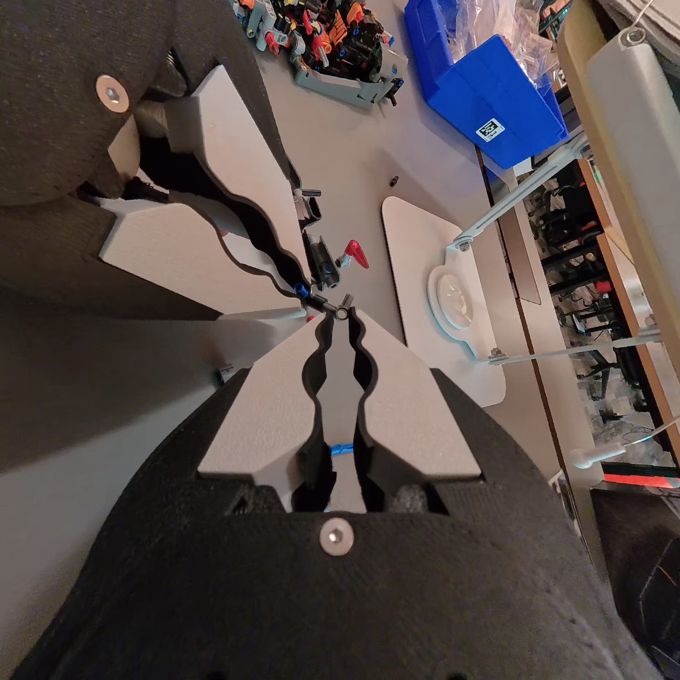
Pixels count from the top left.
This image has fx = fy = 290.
Between the point at <45, 674> and the blue bin at <489, 99>, the more distant from the lens is the blue bin at <489, 99>.
From the camera's viewpoint, the closer of the point at <234, 424> and the point at <41, 478> is the point at <234, 424>.
Comparing the point at <544, 98> and the point at <62, 334>, the smaller distance from the camera belongs to the point at <62, 334>.
Comparing the point at <81, 437> and the point at <370, 58>, the more distant object is the point at <370, 58>.
The blue bin at <489, 99> lies at a distance from the point at <544, 98> of about 20.6 cm.
The direct distance between the point at <370, 58> and the point at <62, 334> works out to 35.4 cm.
